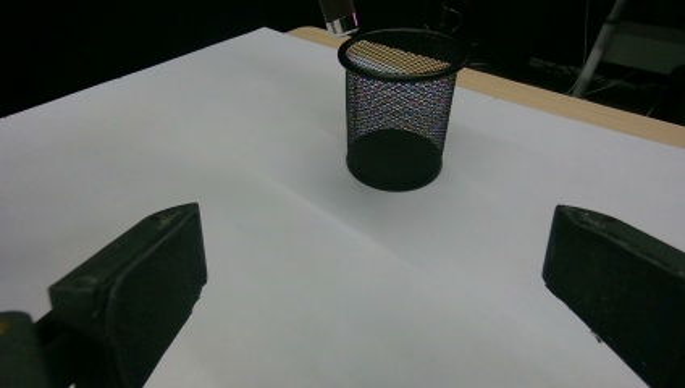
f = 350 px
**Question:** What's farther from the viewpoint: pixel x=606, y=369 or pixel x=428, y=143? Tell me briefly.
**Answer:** For pixel x=606, y=369 versus pixel x=428, y=143, the deeper object is pixel x=428, y=143.

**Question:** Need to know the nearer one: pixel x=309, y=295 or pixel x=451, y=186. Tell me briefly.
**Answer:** Comparing pixel x=309, y=295 and pixel x=451, y=186, the smaller distance from the camera belongs to pixel x=309, y=295.

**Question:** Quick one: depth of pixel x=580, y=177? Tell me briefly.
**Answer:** Pixel x=580, y=177 has a depth from the camera of 28.5 cm.

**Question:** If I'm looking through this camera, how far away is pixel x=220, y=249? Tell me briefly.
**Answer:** The range from the camera to pixel x=220, y=249 is 24.4 cm.

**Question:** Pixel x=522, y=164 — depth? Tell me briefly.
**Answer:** The estimated depth of pixel x=522, y=164 from the camera is 30.1 cm.

